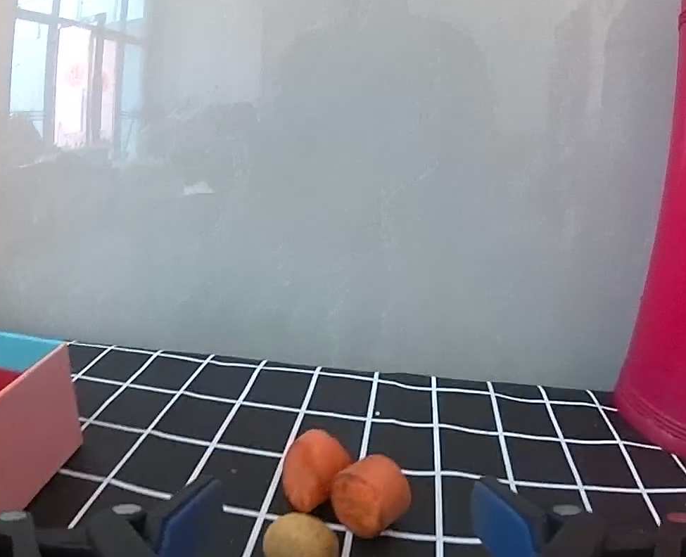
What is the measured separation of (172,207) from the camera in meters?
0.383

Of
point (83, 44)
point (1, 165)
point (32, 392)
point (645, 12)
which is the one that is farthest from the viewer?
point (1, 165)

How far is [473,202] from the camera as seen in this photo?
0.357 metres

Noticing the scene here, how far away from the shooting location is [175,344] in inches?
16.03

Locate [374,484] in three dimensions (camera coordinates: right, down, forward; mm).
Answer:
(12, 79, 192)

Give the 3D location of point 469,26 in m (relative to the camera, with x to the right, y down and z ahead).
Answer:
(0.086, -0.179, 0.329)

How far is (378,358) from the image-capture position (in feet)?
1.276

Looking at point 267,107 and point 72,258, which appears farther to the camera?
point 72,258

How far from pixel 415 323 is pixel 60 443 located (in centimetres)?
25.4

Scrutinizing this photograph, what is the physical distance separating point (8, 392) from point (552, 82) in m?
0.369

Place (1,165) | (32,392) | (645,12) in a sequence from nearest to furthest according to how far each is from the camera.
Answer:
(32,392) → (645,12) → (1,165)

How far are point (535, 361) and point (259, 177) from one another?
0.805 ft

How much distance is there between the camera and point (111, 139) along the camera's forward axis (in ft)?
1.233

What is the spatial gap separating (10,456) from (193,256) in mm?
230

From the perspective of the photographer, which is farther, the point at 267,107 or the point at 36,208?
the point at 36,208

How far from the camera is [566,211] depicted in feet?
1.149

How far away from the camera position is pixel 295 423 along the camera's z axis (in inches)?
11.22

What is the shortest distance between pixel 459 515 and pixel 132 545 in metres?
0.178

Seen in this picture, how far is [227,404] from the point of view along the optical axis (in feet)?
0.979

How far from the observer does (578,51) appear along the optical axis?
32.2cm

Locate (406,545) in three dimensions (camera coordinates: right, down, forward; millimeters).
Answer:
(26, 109, 195)

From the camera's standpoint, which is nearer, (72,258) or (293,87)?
(293,87)

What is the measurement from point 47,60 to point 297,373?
0.336 m
